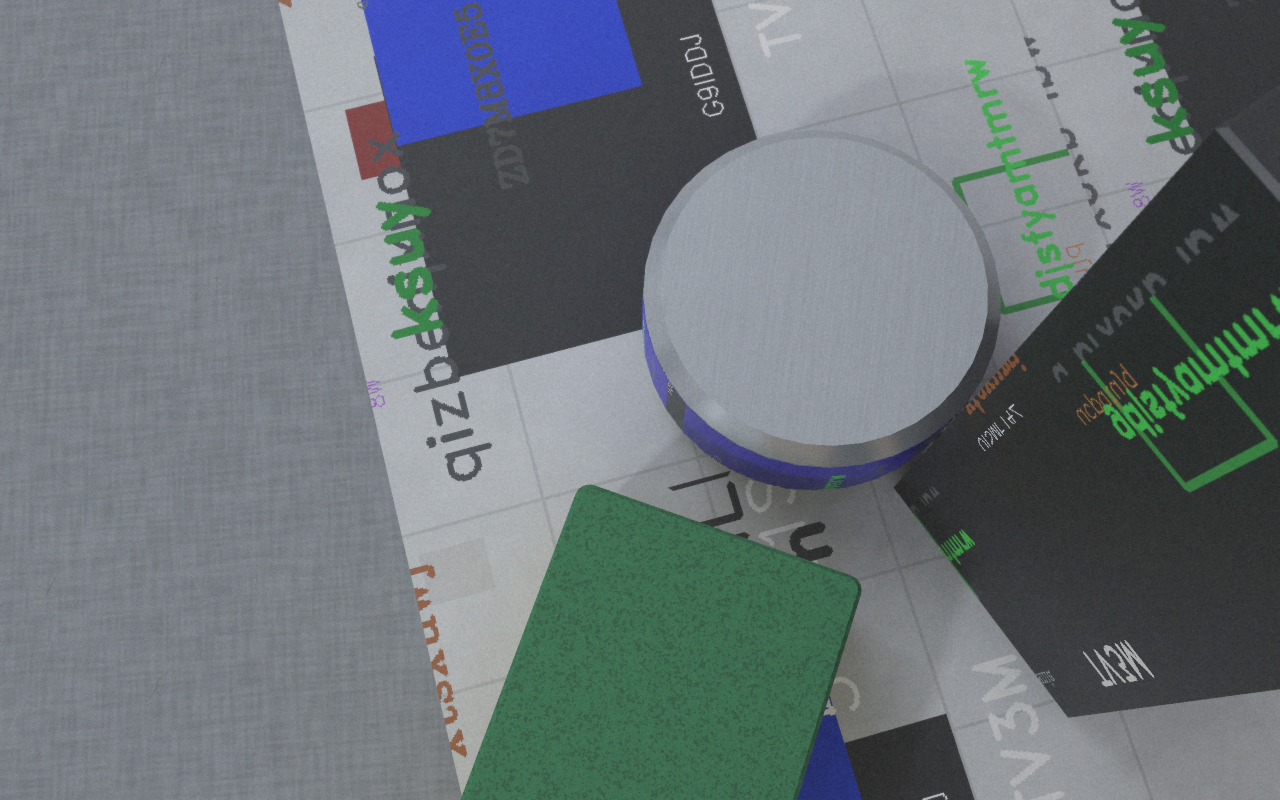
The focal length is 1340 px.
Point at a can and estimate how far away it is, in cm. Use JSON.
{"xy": [817, 309], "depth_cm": 31.4}
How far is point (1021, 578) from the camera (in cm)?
29.4
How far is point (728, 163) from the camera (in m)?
0.324
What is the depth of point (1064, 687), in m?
0.312
